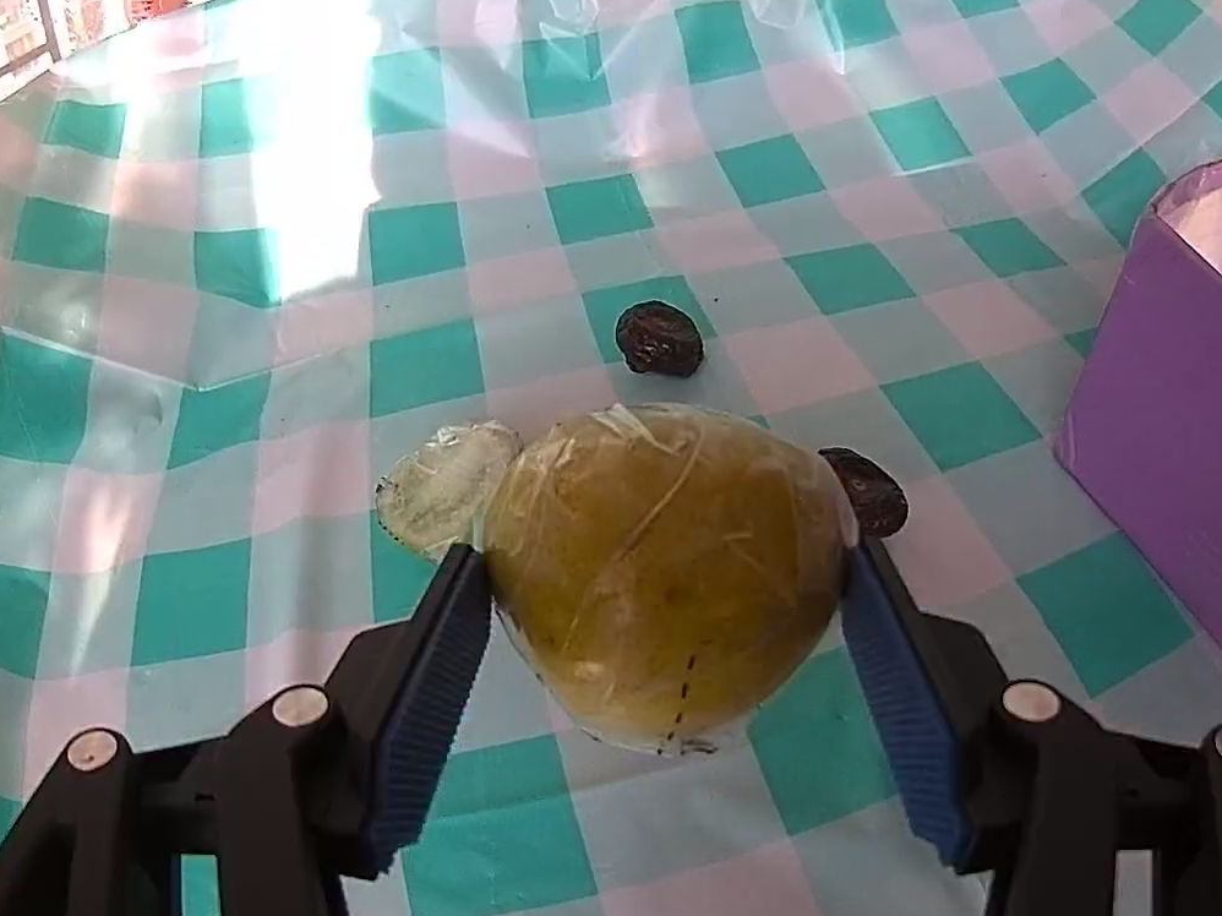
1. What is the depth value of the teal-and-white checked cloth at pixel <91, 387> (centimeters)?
28.8 cm
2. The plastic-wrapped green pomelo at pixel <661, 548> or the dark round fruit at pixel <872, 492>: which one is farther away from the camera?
The dark round fruit
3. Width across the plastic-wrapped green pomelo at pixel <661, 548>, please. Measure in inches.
2.1 in
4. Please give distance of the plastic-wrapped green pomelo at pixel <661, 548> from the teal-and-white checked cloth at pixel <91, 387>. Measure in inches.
13.2 in
